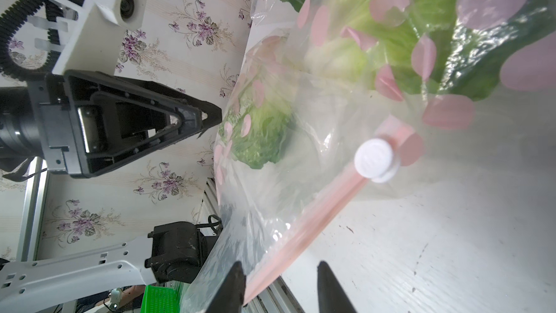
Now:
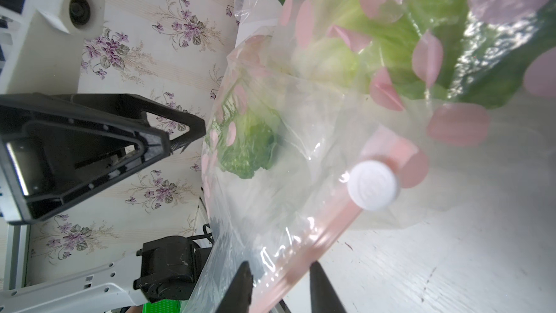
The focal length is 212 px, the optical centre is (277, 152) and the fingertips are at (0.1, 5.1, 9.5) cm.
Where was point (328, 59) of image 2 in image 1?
[338, 58]
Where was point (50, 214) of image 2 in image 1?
[102, 171]
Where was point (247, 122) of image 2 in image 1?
[263, 114]
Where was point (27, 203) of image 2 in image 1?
[87, 159]
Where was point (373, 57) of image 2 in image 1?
[378, 56]
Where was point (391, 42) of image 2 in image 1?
[394, 43]
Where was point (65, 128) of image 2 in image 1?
[121, 101]
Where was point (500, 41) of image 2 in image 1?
[481, 43]
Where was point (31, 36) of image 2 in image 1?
[88, 25]
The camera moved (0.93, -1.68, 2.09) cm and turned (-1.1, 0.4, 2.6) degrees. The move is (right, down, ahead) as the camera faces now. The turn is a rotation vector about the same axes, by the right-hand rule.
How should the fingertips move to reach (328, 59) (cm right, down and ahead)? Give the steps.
Same point in image 1: (338, 58)
Lens distortion: small, but non-square pixels can throw off triangulation
Depth by eye ≈ 12.6 cm
Right of the camera ≈ 3.0 cm
Down from the camera ≈ -5.1 cm
From the fingertips = (right, down, depth) - fingertips = (3.0, -5.1, 12.6) - (0.1, 5.1, 9.5) = (2.9, -10.2, 3.1) cm
Between the fingers? no
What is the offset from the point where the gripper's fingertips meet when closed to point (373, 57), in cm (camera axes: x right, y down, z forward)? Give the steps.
Same point in image 1: (378, 56)
Lens distortion: small, but non-square pixels can throw off triangulation
Depth by eye ≈ 10.4 cm
Right of the camera ≈ 4.7 cm
Down from the camera ≈ -4.3 cm
From the fingertips = (right, down, depth) - fingertips = (4.7, -4.3, 10.4) - (0.1, 5.1, 9.5) = (4.6, -9.4, 0.9) cm
Between the fingers? no
